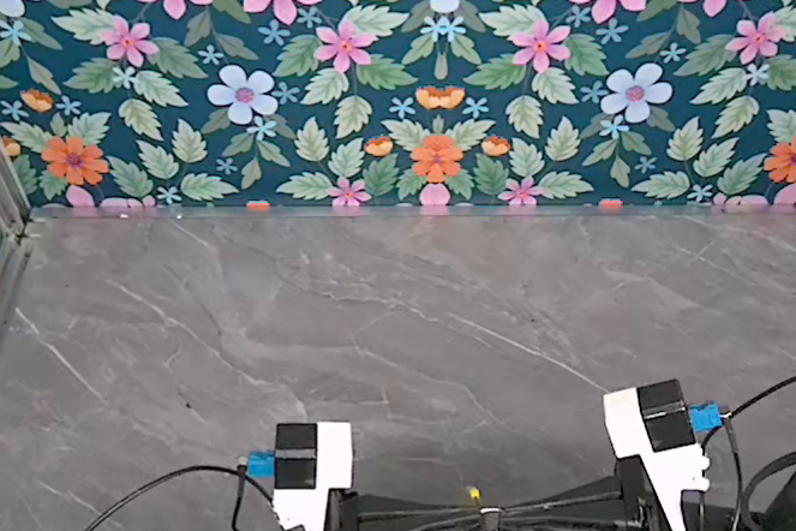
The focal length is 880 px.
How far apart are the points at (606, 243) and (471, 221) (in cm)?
18.8
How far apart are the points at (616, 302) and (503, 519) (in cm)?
63.0
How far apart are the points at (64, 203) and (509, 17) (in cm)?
68.2
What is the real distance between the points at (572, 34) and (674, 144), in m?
0.240
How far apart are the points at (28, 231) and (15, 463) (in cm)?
38.9
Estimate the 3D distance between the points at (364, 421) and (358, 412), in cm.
1.6
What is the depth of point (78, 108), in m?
1.134
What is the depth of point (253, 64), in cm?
108.6
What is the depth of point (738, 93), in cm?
112.5
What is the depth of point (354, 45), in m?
1.065
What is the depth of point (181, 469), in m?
0.479
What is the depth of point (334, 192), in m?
1.245
